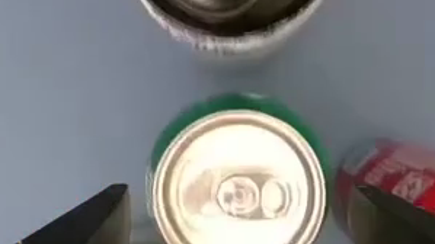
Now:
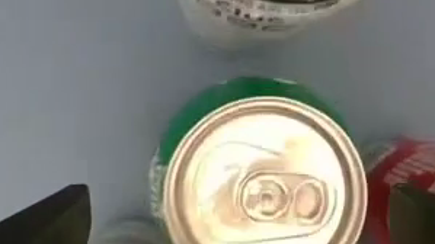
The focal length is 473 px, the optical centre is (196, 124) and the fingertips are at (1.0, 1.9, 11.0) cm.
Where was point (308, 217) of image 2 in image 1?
[275, 212]
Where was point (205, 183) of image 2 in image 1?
[187, 185]
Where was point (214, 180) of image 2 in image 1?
[195, 183]
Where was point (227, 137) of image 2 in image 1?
[204, 146]
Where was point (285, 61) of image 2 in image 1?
[268, 74]
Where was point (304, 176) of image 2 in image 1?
[271, 176]
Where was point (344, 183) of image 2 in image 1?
[306, 182]
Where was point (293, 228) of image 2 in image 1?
[263, 221]
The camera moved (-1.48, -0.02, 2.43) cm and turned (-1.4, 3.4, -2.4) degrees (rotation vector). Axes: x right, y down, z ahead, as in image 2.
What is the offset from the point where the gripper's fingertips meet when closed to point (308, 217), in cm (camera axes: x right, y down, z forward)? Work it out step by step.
Same point in image 1: (275, 212)
Lens distortion: small
Without the rotation = (275, 212) rotated by (1.4, -3.4, 2.4) degrees = (243, 202)
Disparity in x = 243 - 308 = -65 px
Pixels from centre = 243 - 196 = 47 px
Depth = (focal length * move right - pixels from centre * move ahead) / disparity = (473 * (-1.48) - 47 * 2.43) / (-65) = (-700.04 - 114.21) / (-65) = -814.25 / (-65) = 12.5 cm
Right of the camera = (x - centre x) * depth / focal length = (308 - 196) * 12.5 / 473 = 3.0 cm
Down from the camera = (y - centre y) * depth / focal length = (217 - 124) * 12.5 / 473 = 2.5 cm
Offset = (right, down, depth) - fingertips = (3.0, 2.5, 12.5) - (1.0, 1.9, 11.0) = (2.0, 0.6, 1.5) cm
Would closing now pinch that exact spot? maybe
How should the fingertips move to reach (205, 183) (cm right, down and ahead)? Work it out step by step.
Same point in image 1: (187, 185)
Lens distortion: small
Without the rotation = (187, 185) rotated by (1.4, -3.4, 2.4) degrees = (157, 172)
Disparity in x = 157 - 205 = -48 px
Pixels from centre = 157 - 196 = -39 px
Depth = (focal length * move right - pixels from centre * move ahead) / disparity = (473 * (-1.48) - (-39) * 2.43) / (-48) = (-700.04 - (-94.77)) / (-48) = -605.27 / (-48) = 12.6 cm
Right of the camera = (x - centre x) * depth / focal length = (205 - 196) * 12.6 / 473 = 0.2 cm
Down from the camera = (y - centre y) * depth / focal length = (183 - 124) * 12.6 / 473 = 1.6 cm
Offset = (right, down, depth) - fingertips = (0.2, 1.6, 12.6) - (1.0, 1.9, 11.0) = (-0.8, -0.3, 1.6) cm
Would closing now pinch that exact spot? no
